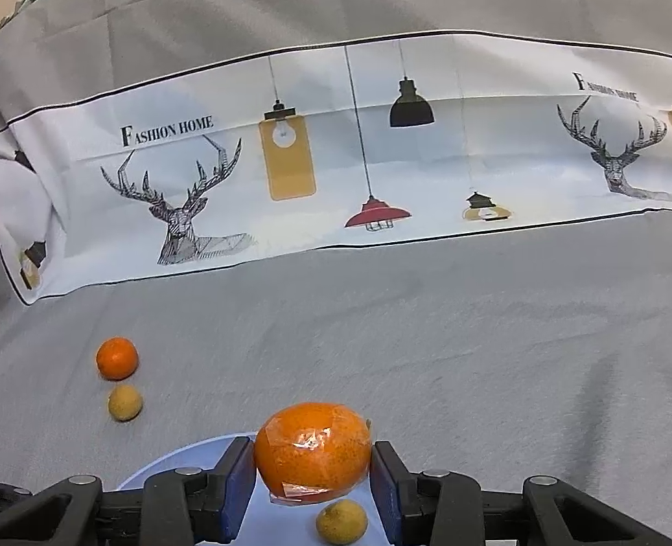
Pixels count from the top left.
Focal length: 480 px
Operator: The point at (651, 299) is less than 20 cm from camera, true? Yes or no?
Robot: No
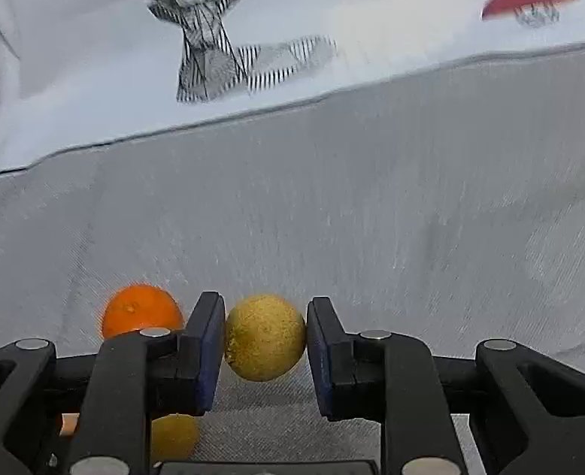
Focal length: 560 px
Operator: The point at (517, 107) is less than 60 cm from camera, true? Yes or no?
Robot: Yes
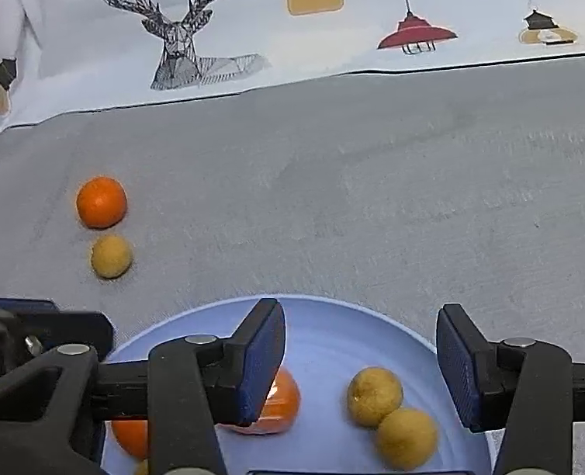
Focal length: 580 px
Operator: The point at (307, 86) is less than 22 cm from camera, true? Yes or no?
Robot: No
